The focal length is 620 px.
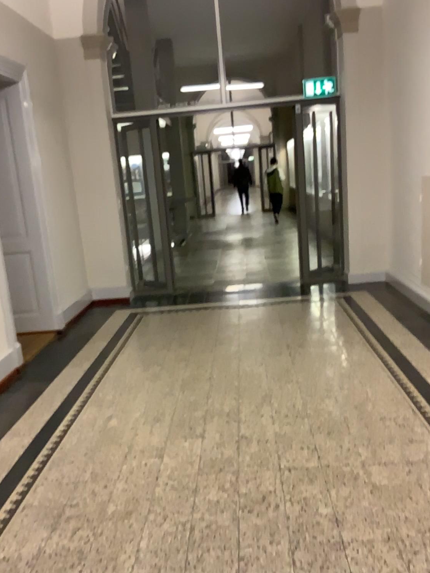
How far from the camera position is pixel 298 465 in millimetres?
2978

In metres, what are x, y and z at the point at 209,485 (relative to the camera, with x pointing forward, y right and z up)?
(2.88, -0.03, -0.94)

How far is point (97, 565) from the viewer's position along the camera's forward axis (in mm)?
2328

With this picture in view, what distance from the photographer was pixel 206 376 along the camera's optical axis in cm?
449

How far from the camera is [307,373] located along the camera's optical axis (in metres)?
4.36

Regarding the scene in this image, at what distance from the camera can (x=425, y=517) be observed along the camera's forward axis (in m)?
2.45

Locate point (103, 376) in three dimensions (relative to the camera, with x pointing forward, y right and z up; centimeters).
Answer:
(459, -84, -67)

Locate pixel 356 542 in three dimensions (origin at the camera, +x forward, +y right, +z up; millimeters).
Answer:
(2320, 538, -978)

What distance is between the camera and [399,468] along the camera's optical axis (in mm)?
2862

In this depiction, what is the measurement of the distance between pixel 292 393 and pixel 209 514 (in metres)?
1.49

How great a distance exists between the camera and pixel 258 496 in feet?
8.96

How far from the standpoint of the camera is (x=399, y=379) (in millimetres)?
4097

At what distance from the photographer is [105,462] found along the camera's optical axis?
10.5 ft
